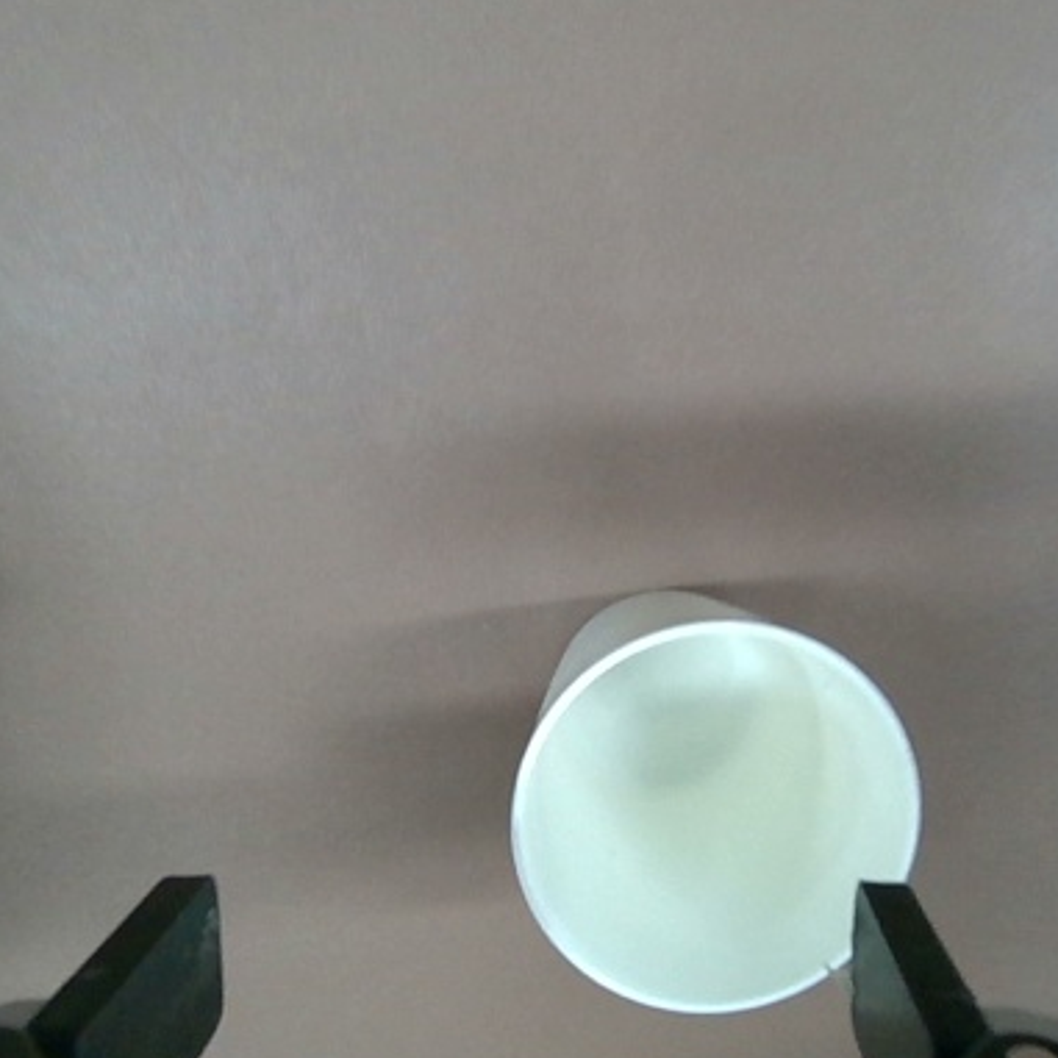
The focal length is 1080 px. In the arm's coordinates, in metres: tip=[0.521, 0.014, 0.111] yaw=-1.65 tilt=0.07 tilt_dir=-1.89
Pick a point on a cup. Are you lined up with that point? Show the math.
Cup: pixel (720, 812)
Spot straight below the gripper: (534, 845)
Error right in the picture ~ 0.047 m
Error up in the picture ~ -0.019 m (as if seen from straight overhead; perspective puts the point's pixel above the landing spot)
Picture right, in the arm's axes = (cos(yaw), sin(yaw)) = (cos(-1.65), sin(-1.65)) = (-0.079, -0.997)
Picture up, in the arm's axes = (-sin(yaw), cos(yaw)) = (0.997, -0.079)
Move = error right * picture right + error up * picture up = 0.047 * (-0.079, -0.997) + (-0.019) * (0.997, -0.079) = (-0.023, -0.045) m
Goal = tip + move = (0.521, 0.014) + (-0.023, -0.045) = (0.498, -0.031) m
Distance to move = sqrt((-0.023)**2 + (-0.045)**2) = 0.051 m
Lined up (within 0.02 m)? 0.051 >= 0.02, so no
